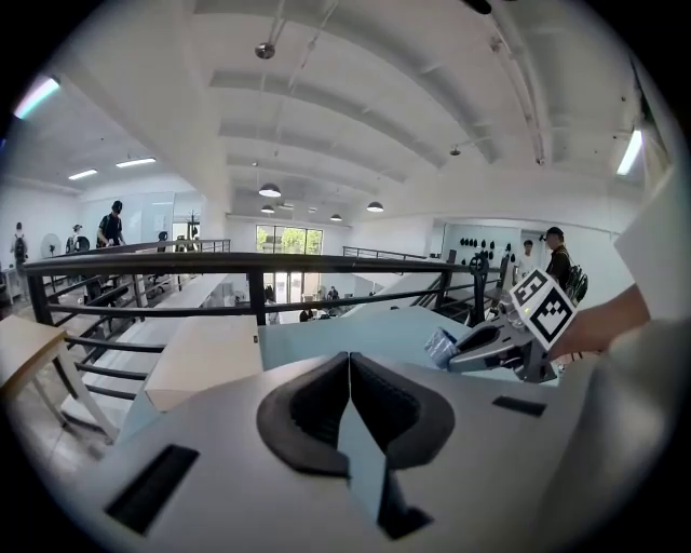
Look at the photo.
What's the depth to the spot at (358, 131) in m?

3.02 metres

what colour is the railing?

the railing is black.

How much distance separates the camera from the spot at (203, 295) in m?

2.91 metres

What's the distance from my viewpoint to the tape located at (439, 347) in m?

0.24 metres

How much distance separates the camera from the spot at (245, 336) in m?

0.38 metres

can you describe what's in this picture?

it's a fisheye view from a gripper with dark jaws, looking over a railing into a big white room with hanging lamps and several people, while an arm on the right reaches in with another gripper that has a black and white marker on it.

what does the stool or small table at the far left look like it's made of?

light-coloured wood

